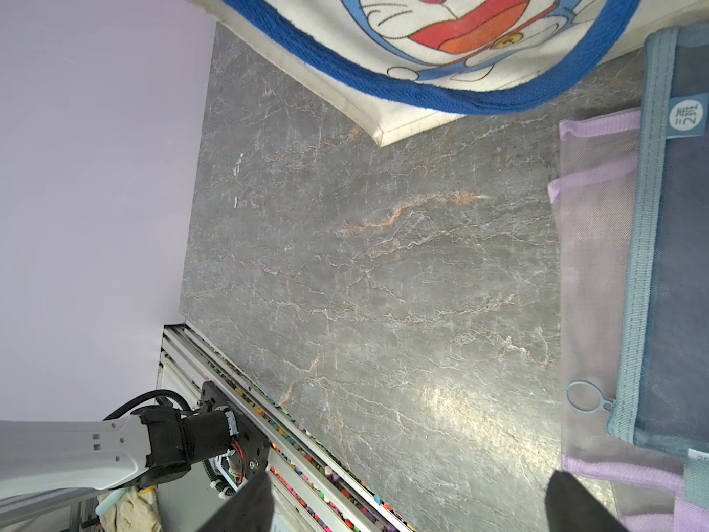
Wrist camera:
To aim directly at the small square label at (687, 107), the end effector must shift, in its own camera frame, up.
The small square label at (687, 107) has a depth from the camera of 20 centimetres.
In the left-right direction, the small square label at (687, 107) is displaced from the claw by 16 centimetres to the right.
